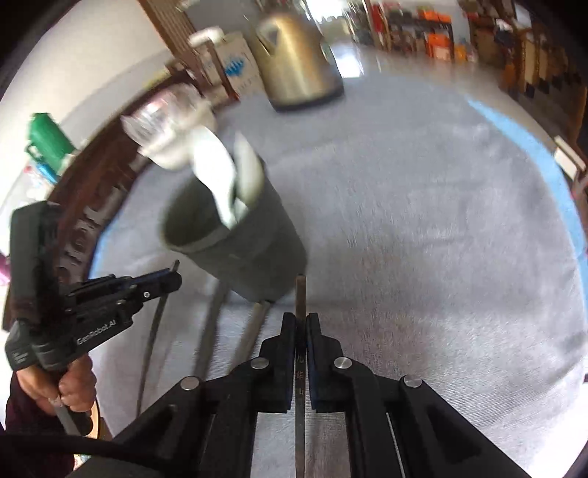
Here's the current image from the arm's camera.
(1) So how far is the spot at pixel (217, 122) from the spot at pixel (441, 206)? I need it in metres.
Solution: approximately 0.539 m
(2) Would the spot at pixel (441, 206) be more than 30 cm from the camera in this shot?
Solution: no
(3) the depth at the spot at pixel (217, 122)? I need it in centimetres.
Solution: approximately 47.4 cm
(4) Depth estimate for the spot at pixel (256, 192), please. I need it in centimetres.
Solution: approximately 11.6 cm
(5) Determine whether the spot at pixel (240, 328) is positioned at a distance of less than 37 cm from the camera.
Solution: yes
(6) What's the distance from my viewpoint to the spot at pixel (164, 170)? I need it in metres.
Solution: approximately 0.432 m
